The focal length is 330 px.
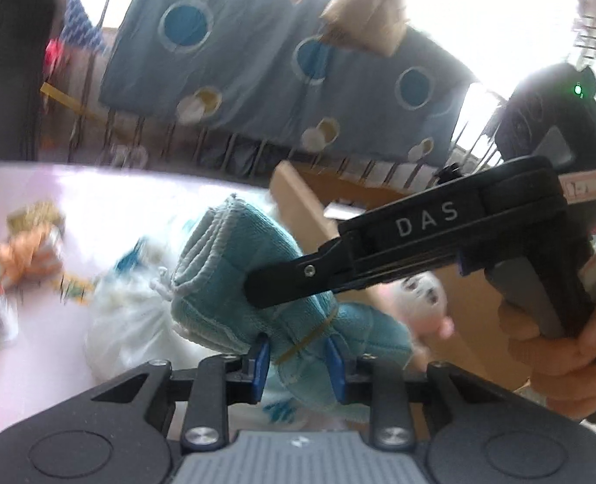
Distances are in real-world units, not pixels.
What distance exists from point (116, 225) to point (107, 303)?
20.0 cm

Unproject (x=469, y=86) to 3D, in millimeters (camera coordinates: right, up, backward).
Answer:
(933, 868, -1446)

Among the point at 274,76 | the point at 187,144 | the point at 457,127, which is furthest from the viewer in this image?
the point at 457,127

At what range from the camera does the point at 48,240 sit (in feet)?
0.93

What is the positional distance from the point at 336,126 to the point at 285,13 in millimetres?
591

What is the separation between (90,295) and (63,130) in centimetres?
140.5

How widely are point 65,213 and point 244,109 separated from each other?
3.607 ft

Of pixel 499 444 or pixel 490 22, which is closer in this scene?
pixel 499 444

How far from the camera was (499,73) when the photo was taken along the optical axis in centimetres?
152.8

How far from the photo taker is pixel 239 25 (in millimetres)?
1087

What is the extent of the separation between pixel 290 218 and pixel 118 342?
232 mm

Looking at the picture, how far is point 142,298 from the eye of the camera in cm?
23.7

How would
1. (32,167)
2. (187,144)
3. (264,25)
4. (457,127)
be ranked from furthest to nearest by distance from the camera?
(457,127), (187,144), (264,25), (32,167)

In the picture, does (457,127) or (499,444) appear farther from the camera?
(457,127)

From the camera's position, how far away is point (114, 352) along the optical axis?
207 mm

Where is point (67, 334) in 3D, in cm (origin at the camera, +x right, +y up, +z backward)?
(-22.9, -8.7, -25.2)

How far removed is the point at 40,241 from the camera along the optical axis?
273mm

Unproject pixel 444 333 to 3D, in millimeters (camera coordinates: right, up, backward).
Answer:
(188, -115, -372)

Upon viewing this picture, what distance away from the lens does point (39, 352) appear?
0.22 metres

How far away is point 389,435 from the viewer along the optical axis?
5.8cm

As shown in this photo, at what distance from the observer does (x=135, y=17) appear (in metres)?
0.94

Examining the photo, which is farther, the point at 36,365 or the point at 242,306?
the point at 36,365

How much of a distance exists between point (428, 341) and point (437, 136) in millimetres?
1511
